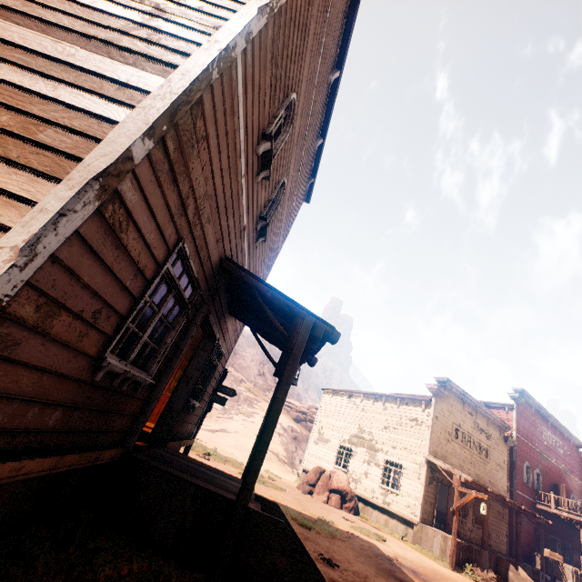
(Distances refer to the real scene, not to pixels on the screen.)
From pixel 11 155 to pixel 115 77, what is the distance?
1.06 meters

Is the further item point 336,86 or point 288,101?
point 336,86

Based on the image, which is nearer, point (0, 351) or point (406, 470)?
point (0, 351)

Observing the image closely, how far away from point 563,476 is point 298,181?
36.7 meters

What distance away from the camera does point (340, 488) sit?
54.2 ft

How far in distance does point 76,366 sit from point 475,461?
23.8 metres

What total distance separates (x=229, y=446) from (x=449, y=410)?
17.0 metres

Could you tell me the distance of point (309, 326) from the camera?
4672 millimetres

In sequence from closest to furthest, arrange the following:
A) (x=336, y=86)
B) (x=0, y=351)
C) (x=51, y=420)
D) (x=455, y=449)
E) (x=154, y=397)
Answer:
1. (x=0, y=351)
2. (x=51, y=420)
3. (x=154, y=397)
4. (x=336, y=86)
5. (x=455, y=449)

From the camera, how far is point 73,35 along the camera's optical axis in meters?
2.60

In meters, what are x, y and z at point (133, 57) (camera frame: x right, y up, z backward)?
(-1.39, 2.05, -2.56)

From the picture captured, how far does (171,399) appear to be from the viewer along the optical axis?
5758mm

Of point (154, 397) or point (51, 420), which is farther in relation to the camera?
point (154, 397)

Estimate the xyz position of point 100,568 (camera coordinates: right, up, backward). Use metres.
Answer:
(-1.65, -2.40, -2.51)

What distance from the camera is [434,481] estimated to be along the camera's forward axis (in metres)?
16.1

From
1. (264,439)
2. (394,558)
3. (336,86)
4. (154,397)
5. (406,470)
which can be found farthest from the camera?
(406,470)

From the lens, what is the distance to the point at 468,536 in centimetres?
1692

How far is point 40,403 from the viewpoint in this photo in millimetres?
2232

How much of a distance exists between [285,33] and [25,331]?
472 cm

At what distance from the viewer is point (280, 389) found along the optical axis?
4203 mm

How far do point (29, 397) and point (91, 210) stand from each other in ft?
4.65

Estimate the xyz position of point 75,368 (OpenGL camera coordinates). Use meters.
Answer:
(-1.82, -0.65, -2.45)

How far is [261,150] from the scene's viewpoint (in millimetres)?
4734
